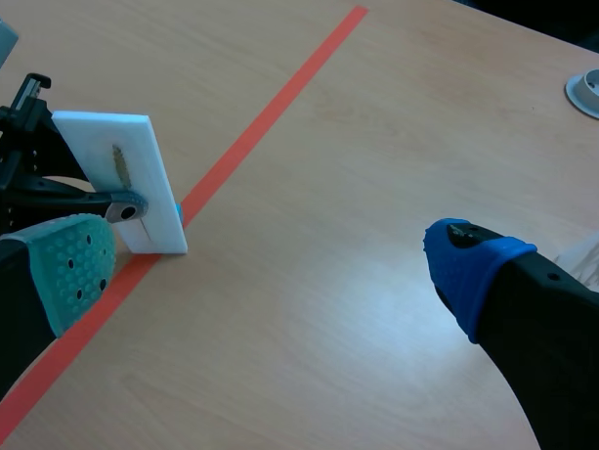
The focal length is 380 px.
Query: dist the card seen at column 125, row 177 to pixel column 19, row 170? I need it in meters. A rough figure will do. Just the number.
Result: 0.06
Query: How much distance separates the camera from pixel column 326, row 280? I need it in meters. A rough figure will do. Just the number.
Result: 0.33
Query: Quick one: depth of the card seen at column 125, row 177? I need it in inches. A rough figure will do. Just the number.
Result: 10
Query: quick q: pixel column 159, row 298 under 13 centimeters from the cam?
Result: No.
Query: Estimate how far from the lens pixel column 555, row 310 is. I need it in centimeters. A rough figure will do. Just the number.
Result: 7
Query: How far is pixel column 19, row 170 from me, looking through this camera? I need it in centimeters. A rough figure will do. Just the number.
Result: 23
